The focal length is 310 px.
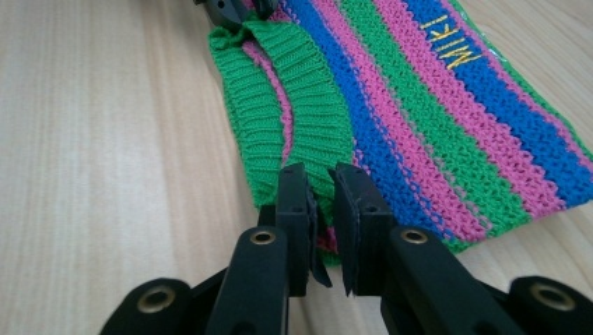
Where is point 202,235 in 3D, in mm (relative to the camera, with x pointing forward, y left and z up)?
(110, 34, -25)

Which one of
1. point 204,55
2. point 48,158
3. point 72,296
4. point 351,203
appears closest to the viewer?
point 351,203

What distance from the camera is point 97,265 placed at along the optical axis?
102 millimetres

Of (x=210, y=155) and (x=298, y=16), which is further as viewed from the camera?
(x=298, y=16)

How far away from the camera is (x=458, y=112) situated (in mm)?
111

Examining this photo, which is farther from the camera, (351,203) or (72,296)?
(72,296)

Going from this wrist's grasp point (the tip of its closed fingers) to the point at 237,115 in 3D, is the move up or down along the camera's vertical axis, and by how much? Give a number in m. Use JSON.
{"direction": "up", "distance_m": 0.028}

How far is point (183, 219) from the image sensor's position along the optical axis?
4.42 inches

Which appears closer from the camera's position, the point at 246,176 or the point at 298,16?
the point at 246,176

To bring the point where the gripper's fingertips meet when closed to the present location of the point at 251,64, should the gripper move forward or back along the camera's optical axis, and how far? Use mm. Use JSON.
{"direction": "forward", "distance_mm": 27}

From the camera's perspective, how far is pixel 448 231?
3.61 inches

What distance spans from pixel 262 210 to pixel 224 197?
0.04 m

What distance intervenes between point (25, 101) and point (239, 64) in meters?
0.09

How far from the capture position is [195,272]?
104 millimetres

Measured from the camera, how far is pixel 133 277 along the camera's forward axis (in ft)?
0.33

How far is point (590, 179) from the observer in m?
0.09

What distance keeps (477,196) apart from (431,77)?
54 millimetres

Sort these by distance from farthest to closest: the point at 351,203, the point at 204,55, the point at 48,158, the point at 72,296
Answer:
the point at 204,55 → the point at 48,158 → the point at 72,296 → the point at 351,203

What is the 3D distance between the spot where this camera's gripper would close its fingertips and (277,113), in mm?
33

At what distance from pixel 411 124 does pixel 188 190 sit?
0.288ft

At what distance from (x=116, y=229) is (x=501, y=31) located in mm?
237

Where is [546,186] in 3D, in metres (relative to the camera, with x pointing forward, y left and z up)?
(0.092, -0.076, -0.006)

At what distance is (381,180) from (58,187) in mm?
118

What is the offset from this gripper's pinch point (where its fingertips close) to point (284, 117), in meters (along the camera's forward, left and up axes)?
(0.004, 0.013, 0.025)

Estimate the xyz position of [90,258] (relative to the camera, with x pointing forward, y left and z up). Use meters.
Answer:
(0.103, 0.070, -0.031)

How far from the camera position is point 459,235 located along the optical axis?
9.1cm

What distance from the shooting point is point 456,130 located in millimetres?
105
